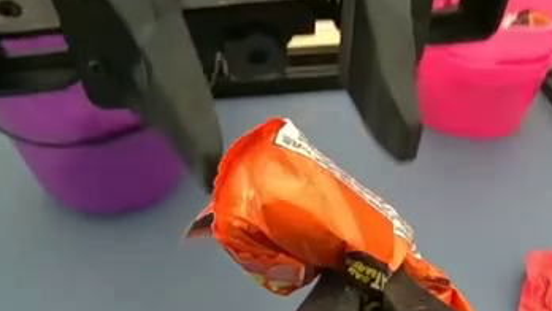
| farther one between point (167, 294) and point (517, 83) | point (517, 83) |
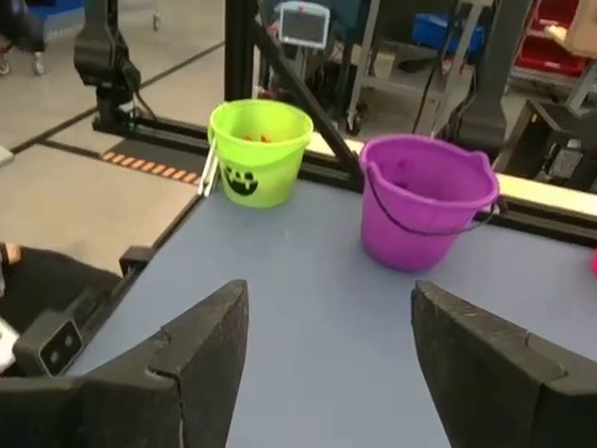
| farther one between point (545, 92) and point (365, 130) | point (545, 92) |
